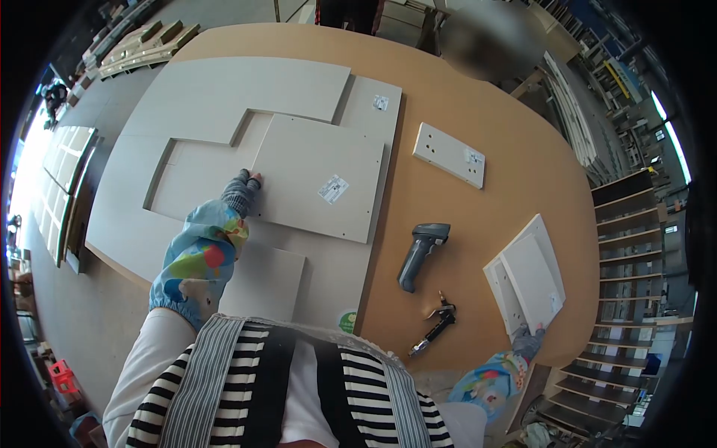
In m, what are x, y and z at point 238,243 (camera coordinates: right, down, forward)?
(-0.198, 0.018, 0.351)

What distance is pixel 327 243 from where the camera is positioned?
18.46 inches

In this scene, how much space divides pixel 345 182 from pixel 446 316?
39.9 cm

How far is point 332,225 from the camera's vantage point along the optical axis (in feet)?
1.544

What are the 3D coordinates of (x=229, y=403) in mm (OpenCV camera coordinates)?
(-103, 138, 125)

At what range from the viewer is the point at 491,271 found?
53.1 cm

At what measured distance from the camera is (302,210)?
1.517ft

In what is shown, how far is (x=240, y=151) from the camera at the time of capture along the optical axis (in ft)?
1.562

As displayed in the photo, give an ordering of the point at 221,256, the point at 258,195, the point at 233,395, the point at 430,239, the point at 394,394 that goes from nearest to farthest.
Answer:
the point at 233,395
the point at 394,394
the point at 221,256
the point at 258,195
the point at 430,239

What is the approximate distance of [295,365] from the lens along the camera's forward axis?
191mm

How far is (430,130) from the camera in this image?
1.889ft

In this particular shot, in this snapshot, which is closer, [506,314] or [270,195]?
[270,195]

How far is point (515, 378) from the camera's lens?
1.083 ft

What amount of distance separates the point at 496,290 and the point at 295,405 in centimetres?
58.2

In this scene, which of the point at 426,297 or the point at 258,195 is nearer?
the point at 258,195

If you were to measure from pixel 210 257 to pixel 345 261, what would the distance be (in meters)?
0.266

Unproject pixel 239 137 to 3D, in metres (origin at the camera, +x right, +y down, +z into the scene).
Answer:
(-0.288, -0.238, 0.478)

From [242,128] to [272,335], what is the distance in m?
0.506

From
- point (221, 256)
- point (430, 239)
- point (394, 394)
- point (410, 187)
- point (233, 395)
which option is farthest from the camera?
point (410, 187)

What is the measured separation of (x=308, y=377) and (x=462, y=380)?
0.401 metres

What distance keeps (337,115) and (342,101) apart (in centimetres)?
4.8

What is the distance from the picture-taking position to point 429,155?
1.845 ft

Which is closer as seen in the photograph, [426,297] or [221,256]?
[221,256]
